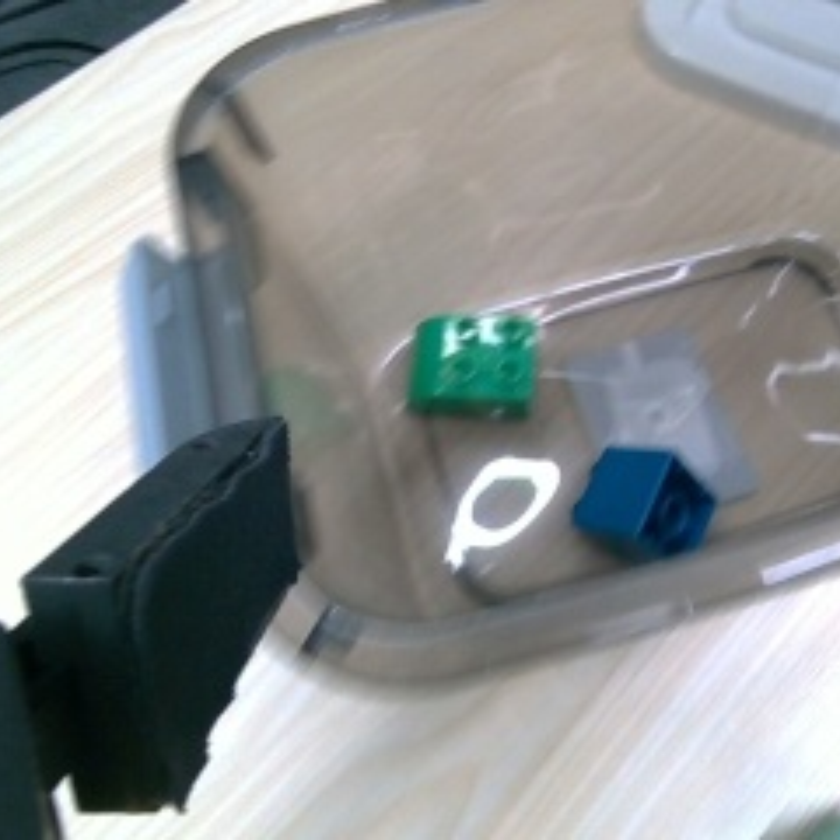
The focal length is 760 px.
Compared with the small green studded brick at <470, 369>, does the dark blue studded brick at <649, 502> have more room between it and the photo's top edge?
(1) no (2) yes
2
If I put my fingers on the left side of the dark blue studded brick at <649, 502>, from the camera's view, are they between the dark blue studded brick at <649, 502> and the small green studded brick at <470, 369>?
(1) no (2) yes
2
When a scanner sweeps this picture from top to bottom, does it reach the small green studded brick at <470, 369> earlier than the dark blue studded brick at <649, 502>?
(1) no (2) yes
2
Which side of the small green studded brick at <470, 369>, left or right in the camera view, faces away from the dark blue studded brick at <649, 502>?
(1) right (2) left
2
